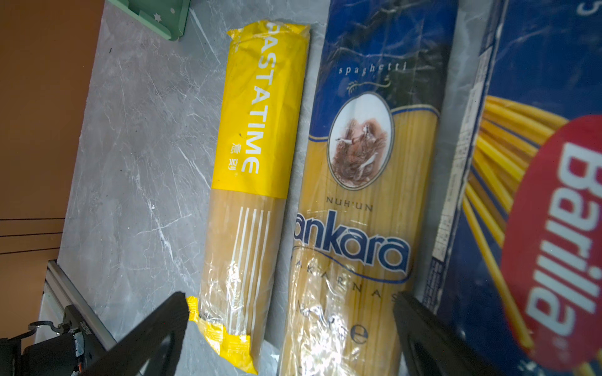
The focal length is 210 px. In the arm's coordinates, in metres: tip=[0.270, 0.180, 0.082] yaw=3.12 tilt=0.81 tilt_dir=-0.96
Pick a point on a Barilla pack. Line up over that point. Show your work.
Barilla pack: at (515, 276)
Going straight down, the gripper lands at: (326, 280)
Offset right in the image ≈ 0.081 m
Offset up in the image ≈ 0.015 m
Image right, in the arm's axes = (cos(yaw), sin(yaw)) = (cos(3.12), sin(3.12)) = (-1.000, 0.022)
Image up, in the arm's axes = (-sin(yaw), cos(yaw)) = (-0.022, -1.000)
Move = offset right × image right + offset up × image up = 0.081 × (-1.000, 0.022) + 0.015 × (-0.022, -1.000) = (-0.081, -0.013) m
Target = tip + move = (0.270, 0.180) + (-0.081, -0.013) = (0.189, 0.167) m
Length of the move = √((-0.081)² + (-0.013)²) = 0.082 m
Lined up before moving (within 0.02 m)? 0.082 ≥ 0.02, so no
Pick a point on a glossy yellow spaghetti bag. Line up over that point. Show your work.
Glossy yellow spaghetti bag: at (268, 46)
Going straight down, the gripper lands at: (326, 280)
Offset right in the image ≈ -0.048 m
Offset up in the image ≈ 0.170 m
Image right, in the arm's axes = (cos(yaw), sin(yaw)) = (cos(3.12), sin(3.12)) = (-1.000, 0.022)
Image up, in the arm's axes = (-sin(yaw), cos(yaw)) = (-0.022, -1.000)
Move = offset right × image right + offset up × image up = -0.048 × (-1.000, 0.022) + 0.170 × (-0.022, -1.000) = (0.044, -0.171) m
Target = tip + move = (0.270, 0.180) + (0.044, -0.171) = (0.314, 0.009) m
Length of the move = √(0.044² + (-0.171)²) = 0.177 m
Lined up before moving (within 0.02 m)? 0.177 ≥ 0.02, so no
